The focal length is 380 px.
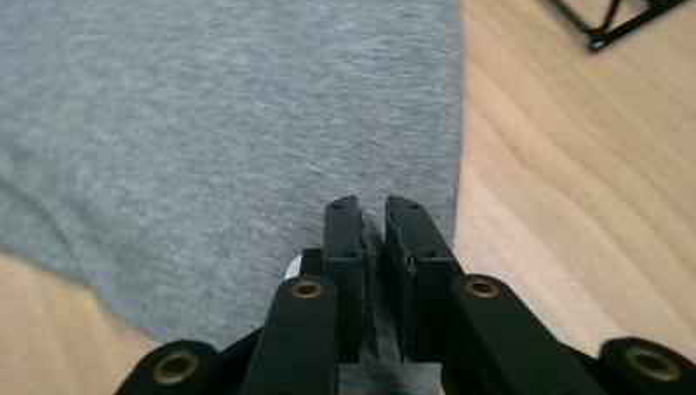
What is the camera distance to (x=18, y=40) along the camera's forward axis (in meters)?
0.136

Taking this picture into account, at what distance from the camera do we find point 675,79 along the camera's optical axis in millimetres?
144

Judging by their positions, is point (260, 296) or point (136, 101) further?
point (136, 101)

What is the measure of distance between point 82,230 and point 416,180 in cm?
9.7

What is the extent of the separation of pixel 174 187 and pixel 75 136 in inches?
2.08

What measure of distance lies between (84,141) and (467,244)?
13.1 cm

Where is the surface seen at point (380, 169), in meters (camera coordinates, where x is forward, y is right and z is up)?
(0.119, 0.010, 0.009)

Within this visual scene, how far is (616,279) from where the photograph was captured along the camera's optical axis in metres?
0.117

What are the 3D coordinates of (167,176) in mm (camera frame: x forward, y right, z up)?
(106, -51, 6)

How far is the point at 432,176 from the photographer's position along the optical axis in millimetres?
124

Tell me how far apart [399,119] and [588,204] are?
0.068 metres

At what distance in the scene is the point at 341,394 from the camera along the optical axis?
85 mm

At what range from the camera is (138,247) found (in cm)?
9.7

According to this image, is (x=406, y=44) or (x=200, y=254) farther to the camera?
(x=406, y=44)

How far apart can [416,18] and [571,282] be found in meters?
0.108

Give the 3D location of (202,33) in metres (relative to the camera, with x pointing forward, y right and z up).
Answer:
(0.138, -0.054, 0.060)

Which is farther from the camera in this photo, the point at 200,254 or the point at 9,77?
the point at 9,77

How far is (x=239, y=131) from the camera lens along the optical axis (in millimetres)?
128

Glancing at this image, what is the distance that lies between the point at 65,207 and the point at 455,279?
0.332ft

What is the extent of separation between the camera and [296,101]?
0.430 feet

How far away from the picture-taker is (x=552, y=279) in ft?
0.380
